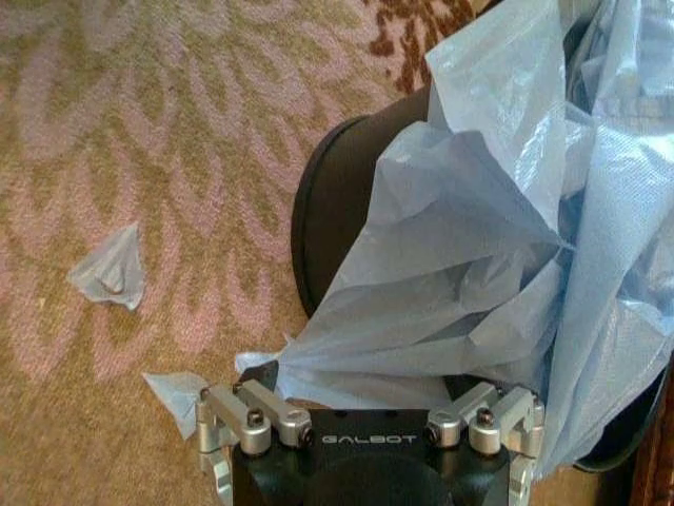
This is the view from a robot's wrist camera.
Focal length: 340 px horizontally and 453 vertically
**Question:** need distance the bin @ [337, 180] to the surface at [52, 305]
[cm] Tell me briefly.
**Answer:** 25.1 centimeters

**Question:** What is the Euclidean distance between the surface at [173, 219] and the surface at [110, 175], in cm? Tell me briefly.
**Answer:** About 5.6 centimeters apart.

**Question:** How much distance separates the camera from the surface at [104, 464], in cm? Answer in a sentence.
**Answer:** The depth is 29.5 centimeters.

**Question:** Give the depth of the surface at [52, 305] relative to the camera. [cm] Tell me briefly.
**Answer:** Estimated at 27.5 centimeters.

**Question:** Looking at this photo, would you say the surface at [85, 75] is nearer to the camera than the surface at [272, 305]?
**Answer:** yep

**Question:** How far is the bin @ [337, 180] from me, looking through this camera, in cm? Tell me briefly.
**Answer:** Depth: 32.6 centimeters.

